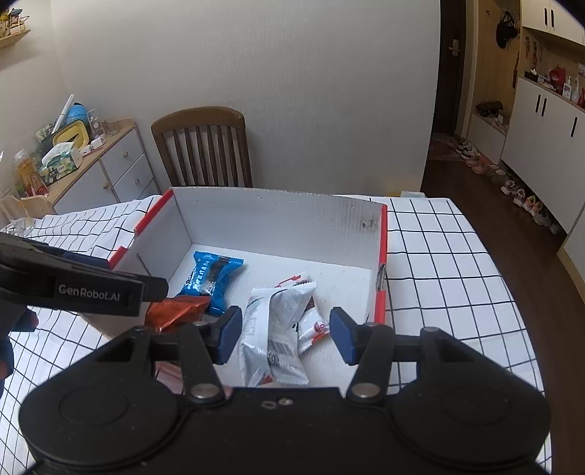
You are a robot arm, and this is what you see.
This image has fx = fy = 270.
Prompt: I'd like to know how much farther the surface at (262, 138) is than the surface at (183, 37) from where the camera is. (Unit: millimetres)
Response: Looks like 322 millimeters.

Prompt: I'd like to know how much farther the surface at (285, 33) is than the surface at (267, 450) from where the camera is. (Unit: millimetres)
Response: Looks like 701 millimeters.

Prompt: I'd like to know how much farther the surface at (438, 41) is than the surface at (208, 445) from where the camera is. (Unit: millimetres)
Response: Looks like 649 millimeters.

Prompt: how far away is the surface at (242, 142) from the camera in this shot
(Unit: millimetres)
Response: That's 922 millimeters.

